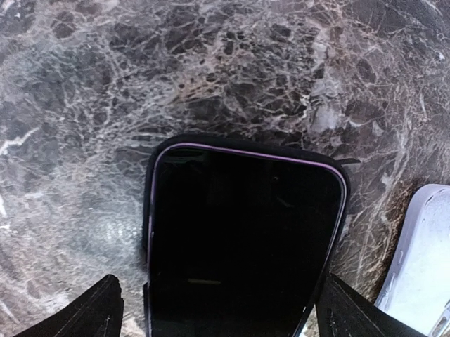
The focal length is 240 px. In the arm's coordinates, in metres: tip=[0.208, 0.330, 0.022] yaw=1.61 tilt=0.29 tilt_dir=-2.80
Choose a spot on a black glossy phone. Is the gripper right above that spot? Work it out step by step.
Black glossy phone: at (244, 215)
Where the gripper would land: (219, 289)
Gap right in the image ≈ 0.009 m
Gap up in the image ≈ 0.035 m
Image right, in the arm's axes = (cos(yaw), sin(yaw)) = (cos(1.61), sin(1.61)) = (-0.039, 0.999)
Image up, in the arm's axes = (-sin(yaw), cos(yaw)) = (-0.999, -0.039)
Move = gap right · image right + gap up · image up = 0.009 · (-0.039, 0.999) + 0.035 · (-0.999, -0.039) = (-0.035, 0.008) m
New position = tip + move = (0.208, 0.330) + (-0.035, 0.008) = (0.173, 0.338) m
Length of the move = √((-0.035)² + 0.008²) = 0.036 m
Lined up (within 0.02 m)? 0.036 ≥ 0.02, so no
